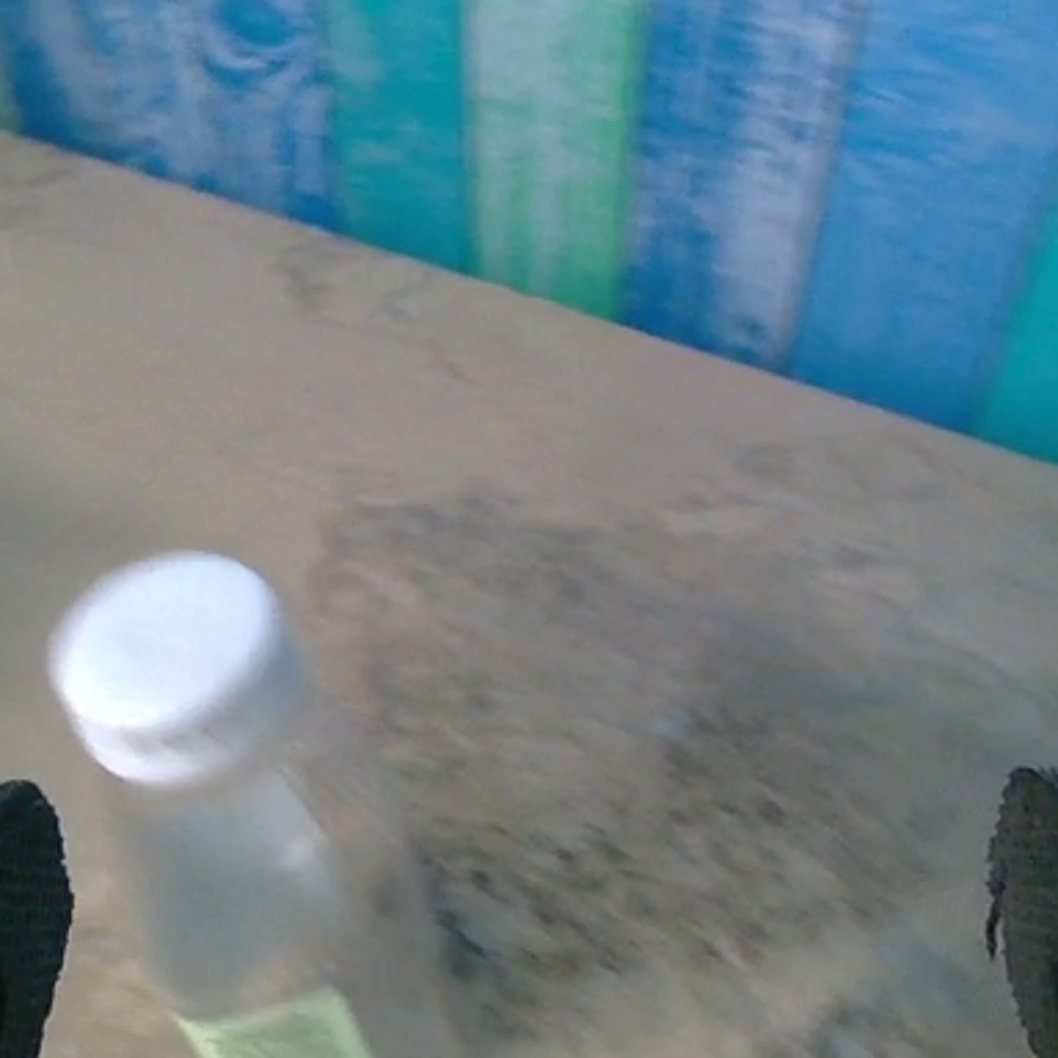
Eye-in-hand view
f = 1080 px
camera depth of the bottle at [271, 872] ... 20.0 cm
breadth of the white cap ... 3.8 cm
the white cap distance from viewpoint ... 18.2 cm
Euclidean the bottle at [271, 872]–the white cap at [172, 659] ... 4.8 cm
